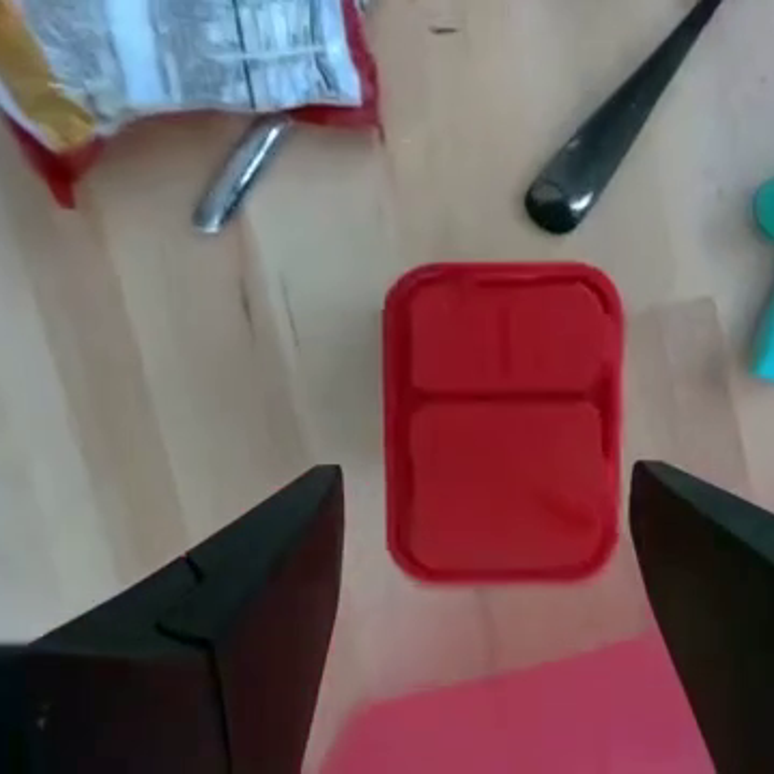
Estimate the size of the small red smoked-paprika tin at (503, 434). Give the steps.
True size: about 6.2 cm
Edge pixels: (503, 263), (503, 581)
Size in the image = 581 - 263 = 318 px
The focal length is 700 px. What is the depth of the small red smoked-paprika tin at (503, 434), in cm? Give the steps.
Distance from the camera = focal length * true size / size in the image = 700 * 6.2 / 318 = 13.6 cm
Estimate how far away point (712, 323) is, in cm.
21.5
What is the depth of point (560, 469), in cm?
13.6
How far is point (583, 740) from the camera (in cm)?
17.8
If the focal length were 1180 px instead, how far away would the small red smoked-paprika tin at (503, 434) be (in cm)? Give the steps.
Distance from the camera = focal length * true size / size in the image = 1180 * 6.2 / 318 = 23.0 cm
